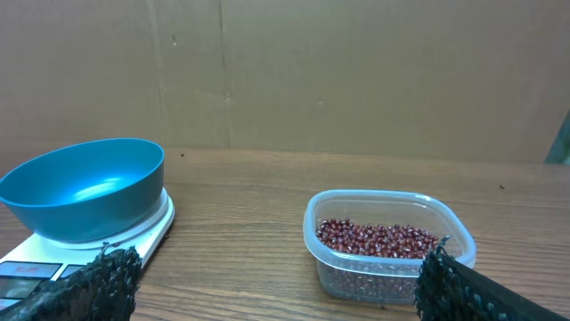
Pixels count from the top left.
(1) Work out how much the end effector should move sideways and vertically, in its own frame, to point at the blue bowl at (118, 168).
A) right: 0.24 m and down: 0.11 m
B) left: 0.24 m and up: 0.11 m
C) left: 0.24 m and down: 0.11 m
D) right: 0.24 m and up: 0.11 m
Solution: C
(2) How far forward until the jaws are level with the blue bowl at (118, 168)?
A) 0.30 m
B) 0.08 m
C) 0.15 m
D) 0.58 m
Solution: A
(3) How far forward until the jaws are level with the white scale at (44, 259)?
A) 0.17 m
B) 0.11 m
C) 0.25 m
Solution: A
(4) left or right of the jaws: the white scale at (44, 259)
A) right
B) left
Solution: B
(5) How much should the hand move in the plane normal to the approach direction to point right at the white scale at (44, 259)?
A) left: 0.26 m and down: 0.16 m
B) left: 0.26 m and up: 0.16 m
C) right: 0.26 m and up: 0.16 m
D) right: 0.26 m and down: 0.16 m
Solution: A
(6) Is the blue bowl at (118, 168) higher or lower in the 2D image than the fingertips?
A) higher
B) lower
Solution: A
